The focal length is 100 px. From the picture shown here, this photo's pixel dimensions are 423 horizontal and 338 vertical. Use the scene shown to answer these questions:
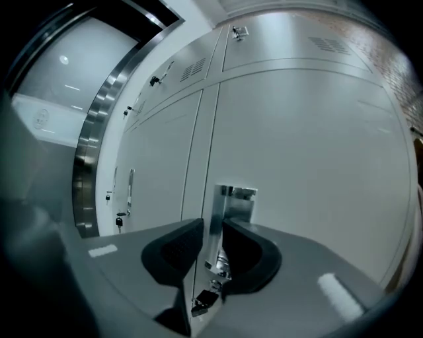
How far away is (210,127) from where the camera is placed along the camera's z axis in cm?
12.7

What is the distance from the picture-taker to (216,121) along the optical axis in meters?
0.123

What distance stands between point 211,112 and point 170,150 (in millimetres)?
93

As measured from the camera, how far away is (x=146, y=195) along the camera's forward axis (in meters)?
0.187

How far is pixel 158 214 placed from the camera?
0.158m

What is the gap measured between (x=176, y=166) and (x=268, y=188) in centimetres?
12.7

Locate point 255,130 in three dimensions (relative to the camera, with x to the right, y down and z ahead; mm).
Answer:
(46, -39, 96)

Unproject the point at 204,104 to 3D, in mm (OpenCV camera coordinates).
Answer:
(-13, -98, 140)

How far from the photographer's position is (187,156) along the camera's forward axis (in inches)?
5.50

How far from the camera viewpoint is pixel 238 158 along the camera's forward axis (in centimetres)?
10.2

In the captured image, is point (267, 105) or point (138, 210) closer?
point (267, 105)

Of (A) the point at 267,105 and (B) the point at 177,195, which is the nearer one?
(A) the point at 267,105

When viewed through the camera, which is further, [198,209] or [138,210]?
[138,210]

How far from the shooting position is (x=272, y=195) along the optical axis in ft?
0.266

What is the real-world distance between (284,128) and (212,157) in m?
0.083

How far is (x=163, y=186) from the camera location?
0.159 m
